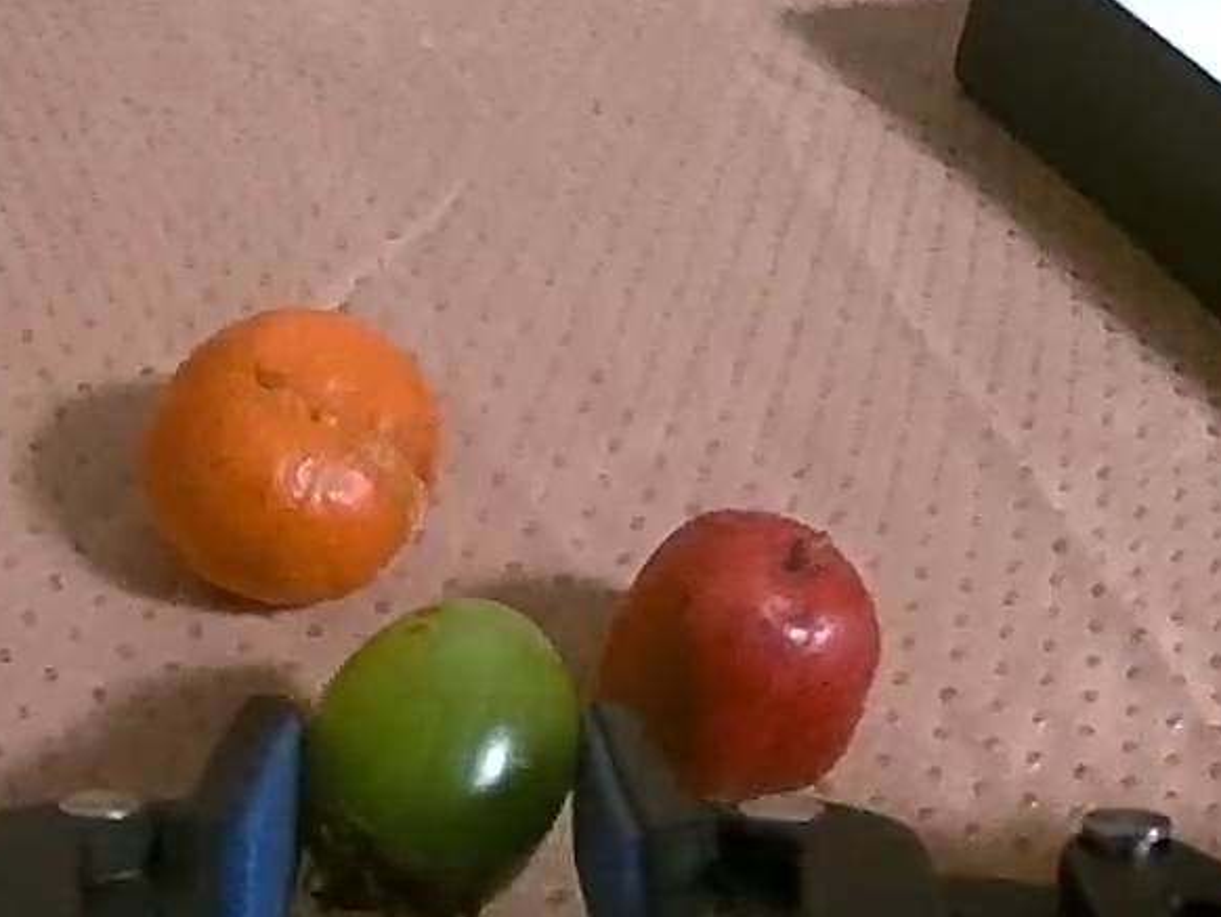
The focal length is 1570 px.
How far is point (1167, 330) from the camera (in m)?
0.276
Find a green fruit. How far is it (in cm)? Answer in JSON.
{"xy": [439, 743], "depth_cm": 14.8}
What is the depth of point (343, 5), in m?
0.333
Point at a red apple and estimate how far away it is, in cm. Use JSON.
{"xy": [741, 649], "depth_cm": 17.7}
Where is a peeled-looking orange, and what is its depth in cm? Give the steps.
Location: (298, 441)
Opposite edges: (223, 590), (358, 322)
Span in pixels = √((358 - 223)² + (590 - 322)²) = 300 px
Actual span ≈ 3.9 cm
Depth = focal length · actual span / span in pixels = 1570 · 3.9 / 300 = 20.4 cm
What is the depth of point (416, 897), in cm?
15.5
